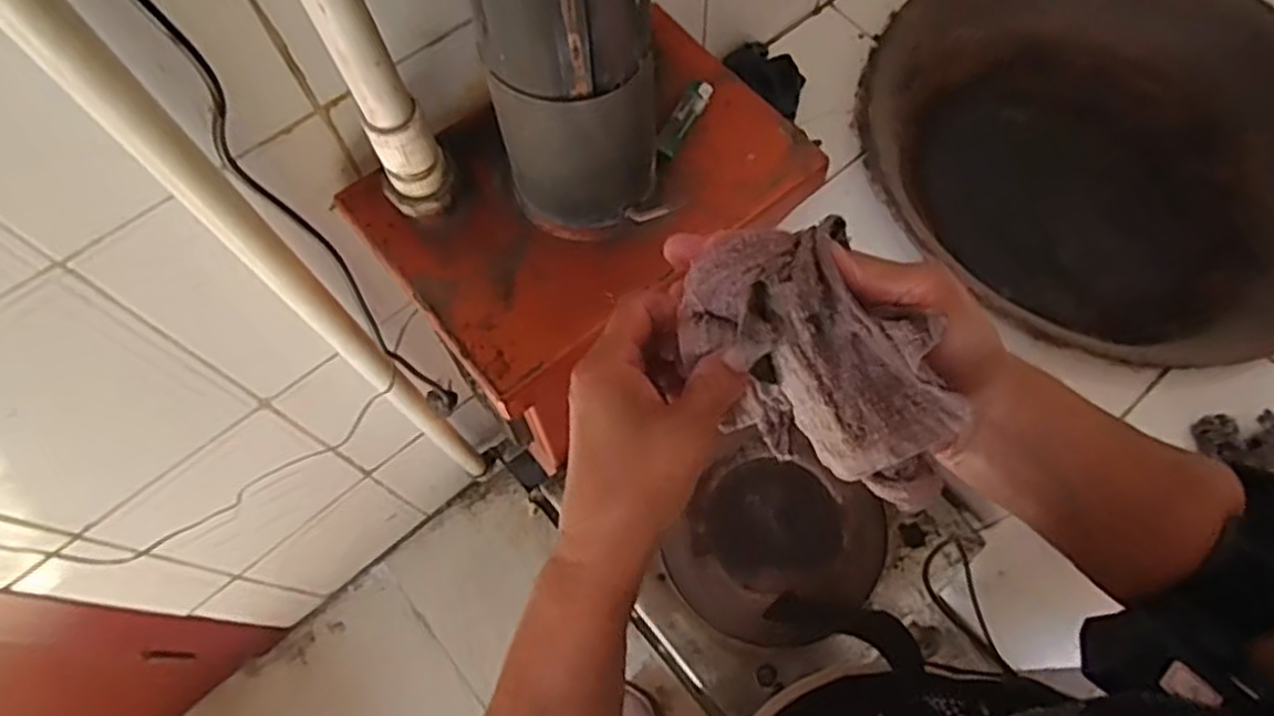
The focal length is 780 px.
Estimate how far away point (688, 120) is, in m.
0.67
